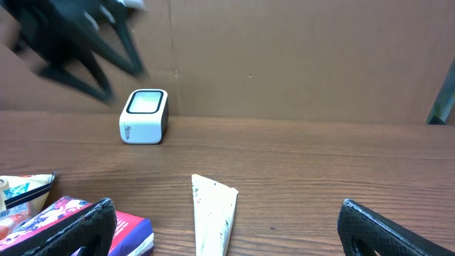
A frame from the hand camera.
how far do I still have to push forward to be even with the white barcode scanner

38.2 cm

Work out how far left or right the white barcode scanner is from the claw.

17.4 cm left

